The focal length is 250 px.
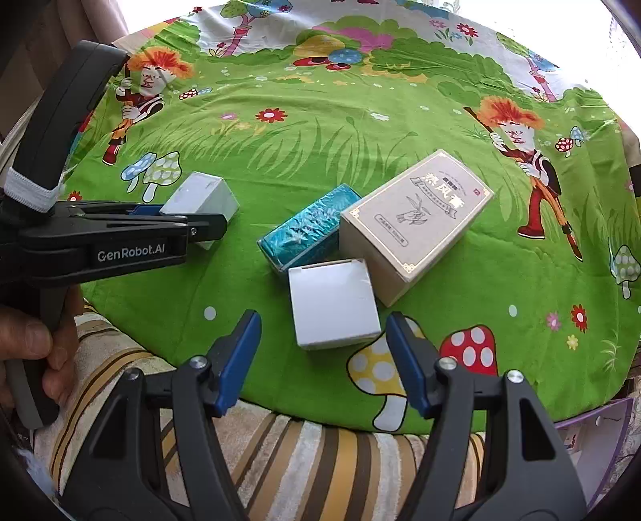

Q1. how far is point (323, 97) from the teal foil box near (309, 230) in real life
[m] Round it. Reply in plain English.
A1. Estimated: 0.22 meters.

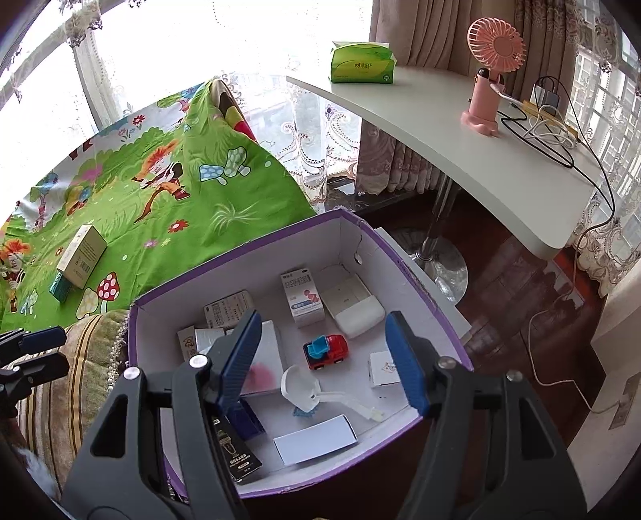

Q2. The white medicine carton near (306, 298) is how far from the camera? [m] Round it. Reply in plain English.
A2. 0.31 meters from the camera.

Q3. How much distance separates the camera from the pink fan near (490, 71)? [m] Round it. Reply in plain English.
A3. The pink fan near (490, 71) sits about 0.22 meters away.

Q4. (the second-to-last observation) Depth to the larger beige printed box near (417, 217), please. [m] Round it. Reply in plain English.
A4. That's 0.13 meters.

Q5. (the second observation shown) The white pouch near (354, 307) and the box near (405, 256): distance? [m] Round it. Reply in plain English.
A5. Around 0.10 meters.

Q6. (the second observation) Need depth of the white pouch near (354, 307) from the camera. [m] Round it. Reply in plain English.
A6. 0.31 meters from the camera.

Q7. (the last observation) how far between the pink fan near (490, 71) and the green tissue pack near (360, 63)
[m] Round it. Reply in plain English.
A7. It's about 0.26 meters.

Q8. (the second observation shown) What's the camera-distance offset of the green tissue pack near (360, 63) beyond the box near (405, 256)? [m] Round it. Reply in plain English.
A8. The green tissue pack near (360, 63) is farther by 0.12 meters.

